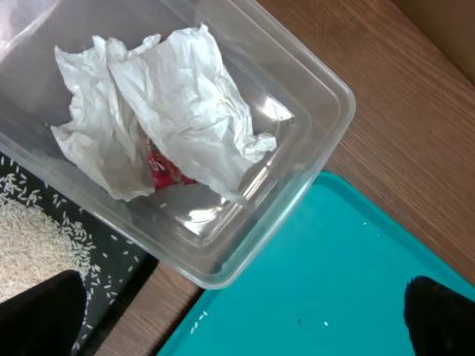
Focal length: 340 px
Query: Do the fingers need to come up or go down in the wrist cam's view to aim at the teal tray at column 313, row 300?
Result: down
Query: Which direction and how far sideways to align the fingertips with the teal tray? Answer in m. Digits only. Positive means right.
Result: 0.071
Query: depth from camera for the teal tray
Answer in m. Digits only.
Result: 0.362
